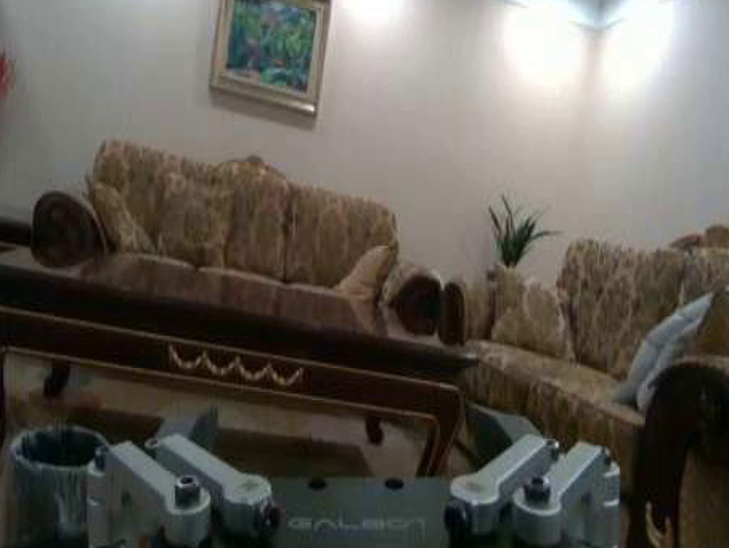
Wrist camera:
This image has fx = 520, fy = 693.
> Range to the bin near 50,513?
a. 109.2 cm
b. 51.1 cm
a.
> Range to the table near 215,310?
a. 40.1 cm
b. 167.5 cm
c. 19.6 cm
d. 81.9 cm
b.
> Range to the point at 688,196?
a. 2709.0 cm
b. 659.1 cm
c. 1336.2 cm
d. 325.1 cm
d.
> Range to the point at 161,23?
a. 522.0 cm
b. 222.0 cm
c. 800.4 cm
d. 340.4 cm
d.
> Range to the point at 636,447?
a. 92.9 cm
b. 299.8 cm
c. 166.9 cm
c.
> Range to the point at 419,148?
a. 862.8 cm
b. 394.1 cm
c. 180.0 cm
b.
